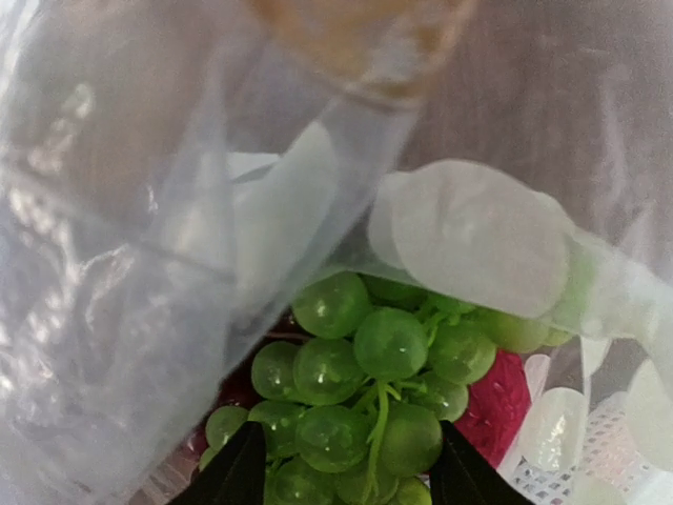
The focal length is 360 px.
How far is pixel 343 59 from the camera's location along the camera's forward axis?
0.155 metres

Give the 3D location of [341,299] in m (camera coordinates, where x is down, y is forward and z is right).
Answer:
(0.013, 0.093, 0.000)

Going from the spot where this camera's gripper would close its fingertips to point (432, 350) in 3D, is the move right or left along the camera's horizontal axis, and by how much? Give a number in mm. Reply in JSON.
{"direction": "right", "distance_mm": 23}

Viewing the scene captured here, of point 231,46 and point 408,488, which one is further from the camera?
point 231,46

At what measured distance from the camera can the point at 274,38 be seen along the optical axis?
0.145 metres

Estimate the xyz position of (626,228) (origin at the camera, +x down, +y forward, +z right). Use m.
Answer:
(-0.017, 0.221, 0.227)

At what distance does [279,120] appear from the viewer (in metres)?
0.150

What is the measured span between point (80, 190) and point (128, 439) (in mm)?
124

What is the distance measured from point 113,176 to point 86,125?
29 millimetres

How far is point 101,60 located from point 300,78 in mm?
98

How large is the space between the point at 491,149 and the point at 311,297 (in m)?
0.141

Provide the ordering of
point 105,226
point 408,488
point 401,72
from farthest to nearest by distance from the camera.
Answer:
1. point 401,72
2. point 105,226
3. point 408,488

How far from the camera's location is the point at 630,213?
0.729ft

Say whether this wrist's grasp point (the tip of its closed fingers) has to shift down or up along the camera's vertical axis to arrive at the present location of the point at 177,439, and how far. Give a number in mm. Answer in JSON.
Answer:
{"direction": "down", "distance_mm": 38}

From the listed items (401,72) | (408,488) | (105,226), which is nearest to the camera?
(408,488)

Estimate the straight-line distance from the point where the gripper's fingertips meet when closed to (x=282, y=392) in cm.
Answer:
2.4

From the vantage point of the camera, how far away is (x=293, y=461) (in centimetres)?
8.5

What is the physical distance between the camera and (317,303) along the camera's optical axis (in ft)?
0.308

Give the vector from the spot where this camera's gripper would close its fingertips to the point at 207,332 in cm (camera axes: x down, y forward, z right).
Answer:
(-1.8, 5.4, -6.0)

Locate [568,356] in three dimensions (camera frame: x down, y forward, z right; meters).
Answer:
(0.074, 0.208, 0.159)

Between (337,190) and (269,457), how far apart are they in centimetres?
11.2

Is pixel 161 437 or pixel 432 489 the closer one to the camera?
pixel 432 489

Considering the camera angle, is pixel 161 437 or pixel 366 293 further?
pixel 161 437

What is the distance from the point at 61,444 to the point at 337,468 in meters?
0.167

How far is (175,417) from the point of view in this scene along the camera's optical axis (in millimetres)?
144

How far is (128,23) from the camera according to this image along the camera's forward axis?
126 millimetres

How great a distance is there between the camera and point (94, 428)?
0.447 feet
